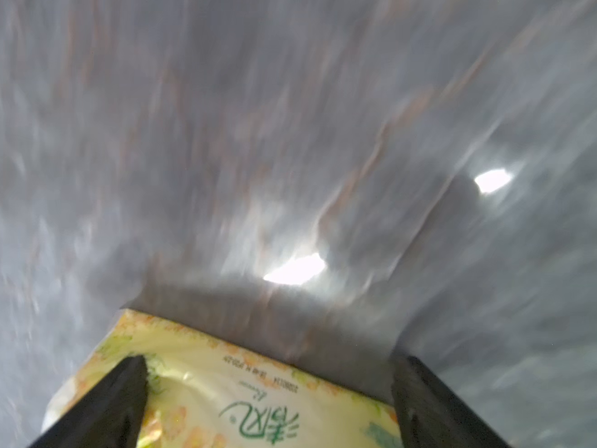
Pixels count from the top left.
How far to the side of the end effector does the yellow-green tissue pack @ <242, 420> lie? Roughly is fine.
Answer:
1 cm to the left
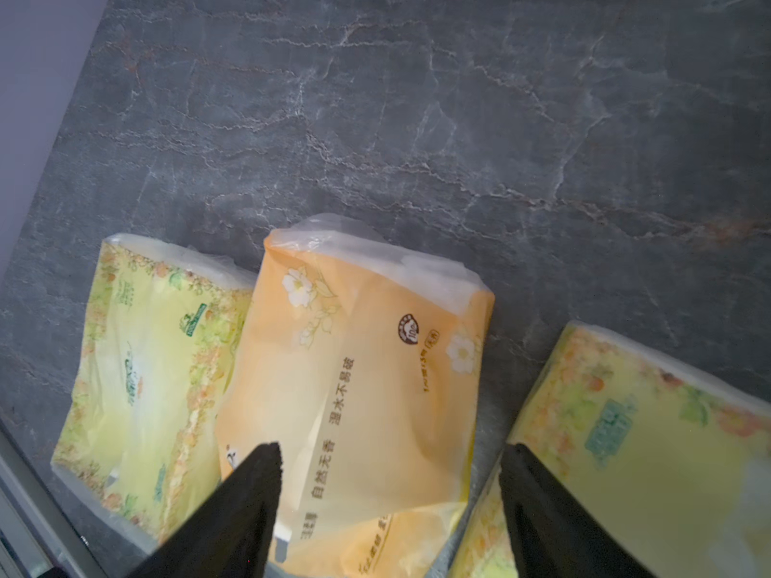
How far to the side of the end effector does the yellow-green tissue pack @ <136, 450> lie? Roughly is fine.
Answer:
13 cm to the left
